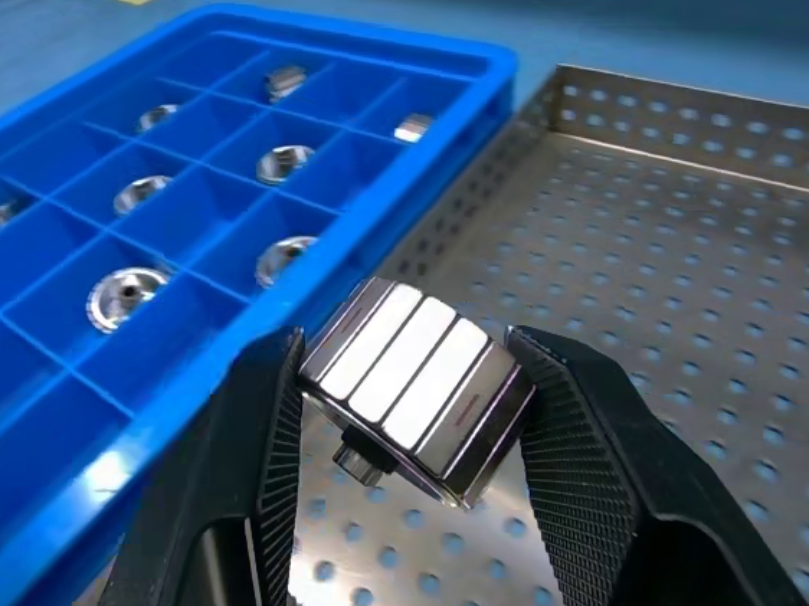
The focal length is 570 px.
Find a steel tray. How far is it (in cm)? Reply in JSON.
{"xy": [694, 295], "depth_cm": 26.0}
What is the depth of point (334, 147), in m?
0.302
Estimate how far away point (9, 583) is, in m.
0.147
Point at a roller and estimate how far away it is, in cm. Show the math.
Position in the image: (413, 387)
Edge pixels: (315, 337), (502, 456)
Apparent size = sqrt((502 - 315)^2 + (456 - 337)^2) = 222 px
Physical size ≈ 3.4 cm
Depth = focal length * physical size / apparent size = 570 * 3.4 / 222 = 8.7 cm
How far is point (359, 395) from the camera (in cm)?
8.6
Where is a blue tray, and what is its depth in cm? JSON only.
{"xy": [33, 410], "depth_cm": 20.7}
